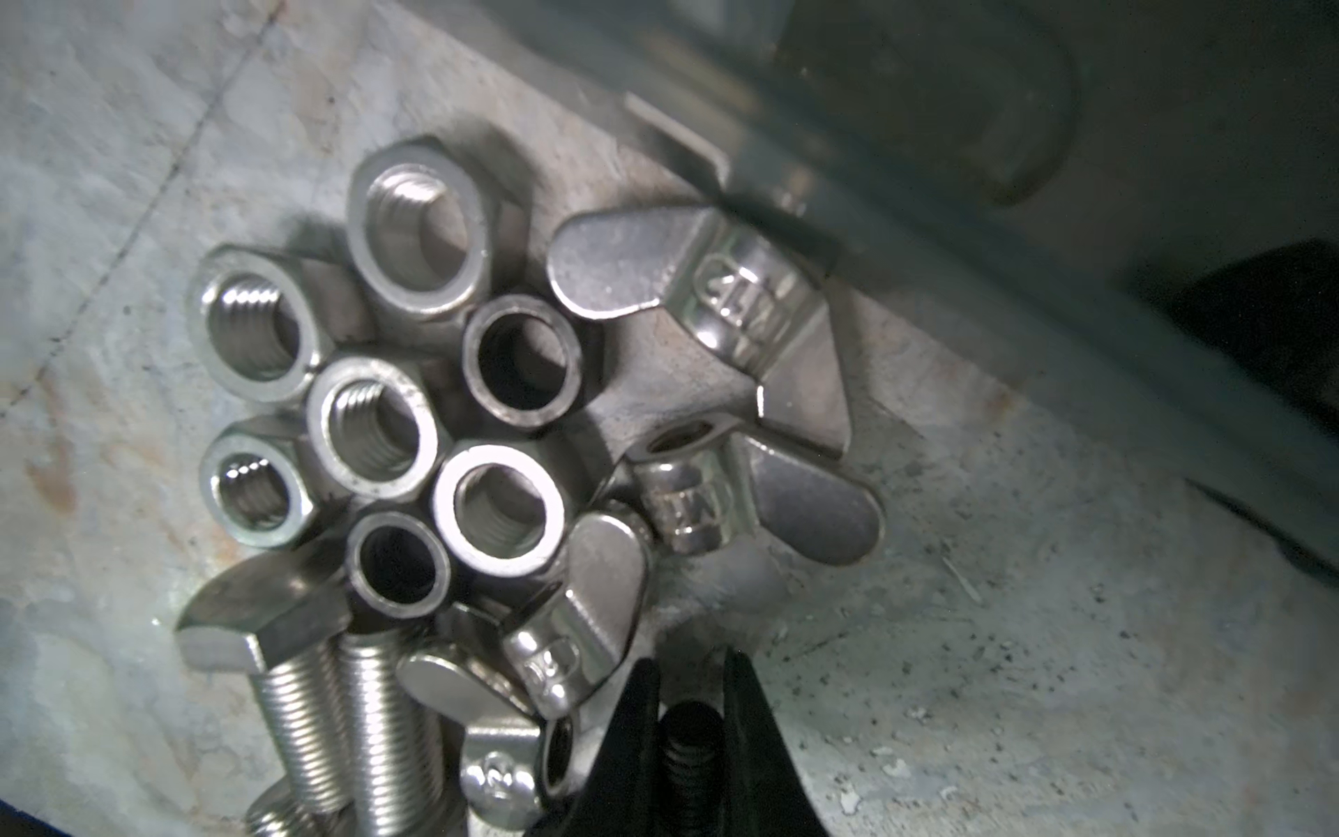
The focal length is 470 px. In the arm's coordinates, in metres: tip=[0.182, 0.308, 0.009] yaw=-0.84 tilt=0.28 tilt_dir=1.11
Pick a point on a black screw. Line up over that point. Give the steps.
Black screw: pixel (684, 747)
Spot straight below the gripper: (682, 681)
Gap right in the picture ≈ 0.003 m
Gap up in the picture ≈ 0.006 m, after correcting for the viewing angle (in raw pixels, the point is below the landing spot)
Picture right, in the arm's axes = (cos(yaw), sin(yaw)) = (cos(-0.84), sin(-0.84)) = (0.667, -0.745)
Picture up, in the arm's axes = (-sin(yaw), cos(yaw)) = (0.745, 0.667)
Move = gap right × picture right + gap up × picture up = 0.003 × (0.667, -0.745) + 0.006 × (0.745, 0.667) = (0.006, 0.002) m
New position = tip + move = (0.182, 0.308) + (0.006, 0.002) = (0.188, 0.310) m
Length of the move = √(0.006² + 0.002²) = 0.006 m
Lined up to begin with (within 0.02 m)? 0.006 < 0.02, so yes
